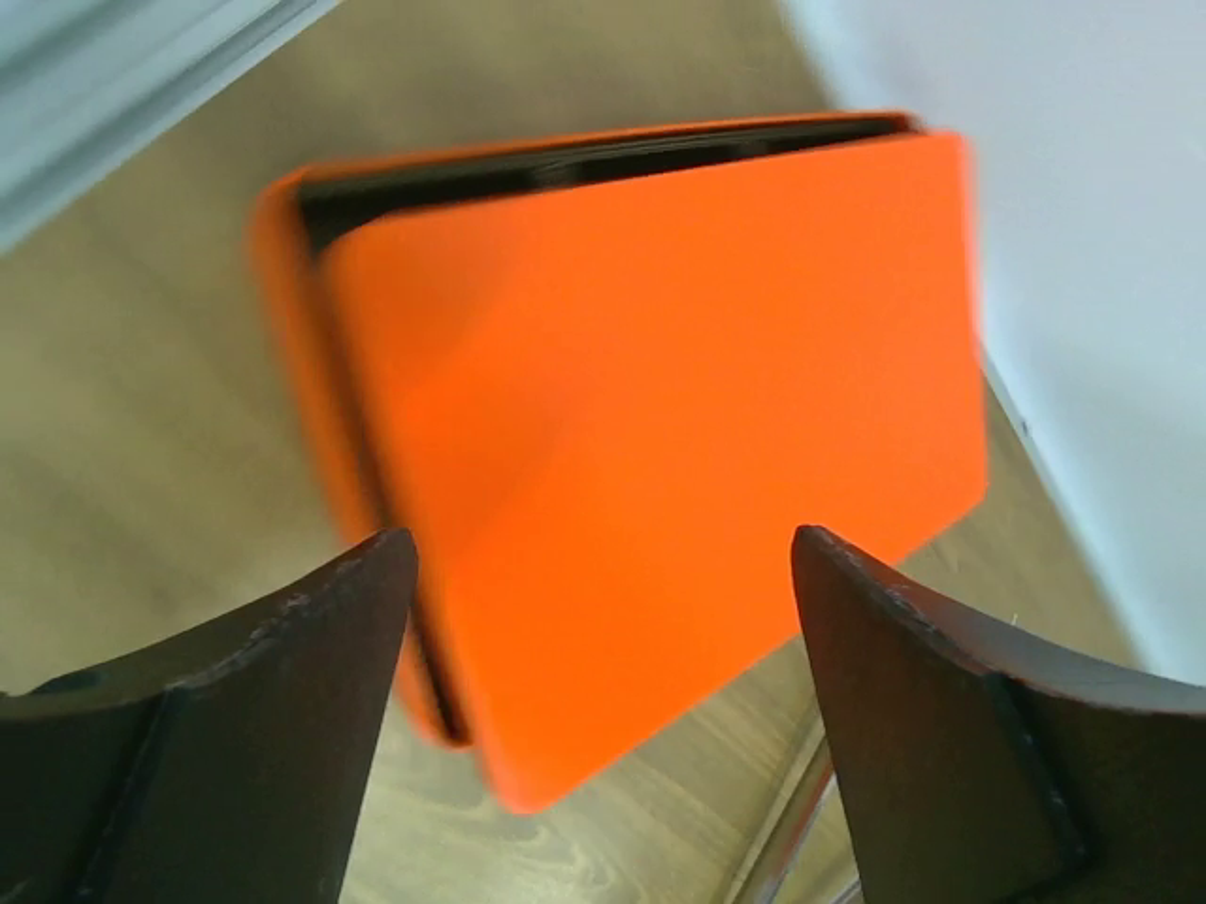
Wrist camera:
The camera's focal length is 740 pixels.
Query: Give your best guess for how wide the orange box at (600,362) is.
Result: 22.7 centimetres
